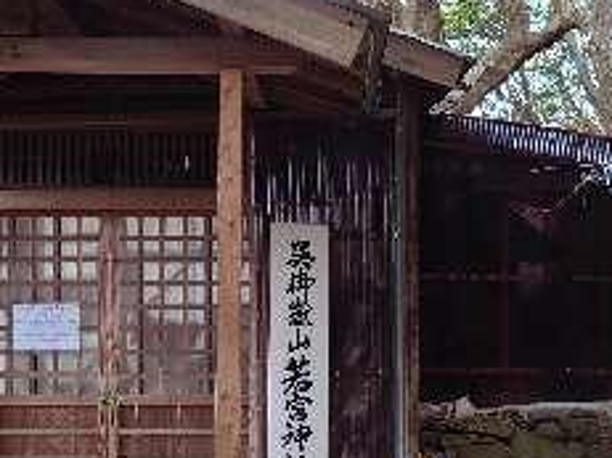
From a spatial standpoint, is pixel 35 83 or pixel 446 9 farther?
pixel 446 9

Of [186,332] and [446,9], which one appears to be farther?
[446,9]

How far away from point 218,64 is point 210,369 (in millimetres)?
2708

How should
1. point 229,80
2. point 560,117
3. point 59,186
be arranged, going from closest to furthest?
point 229,80 → point 59,186 → point 560,117

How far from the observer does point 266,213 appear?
7541 millimetres

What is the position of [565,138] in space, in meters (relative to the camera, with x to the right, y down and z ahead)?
(2.31, -0.80, 10.57)

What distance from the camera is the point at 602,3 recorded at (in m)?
17.7

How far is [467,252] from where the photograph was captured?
10736mm

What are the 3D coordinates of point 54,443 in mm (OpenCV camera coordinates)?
(-1620, 1382, 7587)

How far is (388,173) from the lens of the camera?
24.9 ft

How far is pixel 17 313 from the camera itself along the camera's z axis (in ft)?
24.8

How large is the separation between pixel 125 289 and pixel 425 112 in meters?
2.30

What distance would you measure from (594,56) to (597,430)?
1145cm

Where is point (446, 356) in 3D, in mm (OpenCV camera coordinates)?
(1275, 1157, 10756)

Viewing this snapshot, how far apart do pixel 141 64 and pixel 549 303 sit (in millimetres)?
6289

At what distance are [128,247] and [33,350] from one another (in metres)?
0.91

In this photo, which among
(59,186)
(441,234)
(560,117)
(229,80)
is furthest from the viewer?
(560,117)

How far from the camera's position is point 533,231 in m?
10.8

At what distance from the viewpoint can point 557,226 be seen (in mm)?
10841

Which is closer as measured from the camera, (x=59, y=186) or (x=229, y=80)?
(x=229, y=80)

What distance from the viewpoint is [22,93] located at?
7551 millimetres

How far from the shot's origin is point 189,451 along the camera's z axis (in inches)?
297

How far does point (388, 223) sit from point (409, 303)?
53 centimetres
